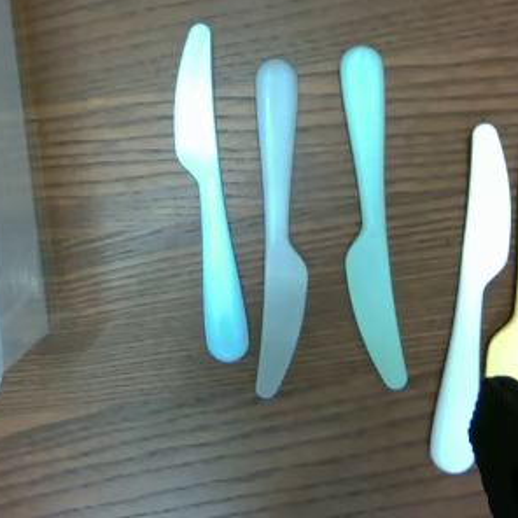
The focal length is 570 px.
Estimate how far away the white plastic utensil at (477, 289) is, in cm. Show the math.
Real span ≈ 17.1 cm
Edges: (452, 473), (498, 139)
Apparent span = √((498 − 452)² + (473 − 139)²) = 337 px
Distance = focal length × real span / apparent span = 570 × 17.1 / 337 = 28.9 cm
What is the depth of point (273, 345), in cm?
29.5
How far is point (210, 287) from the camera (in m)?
0.298
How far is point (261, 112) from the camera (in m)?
0.300
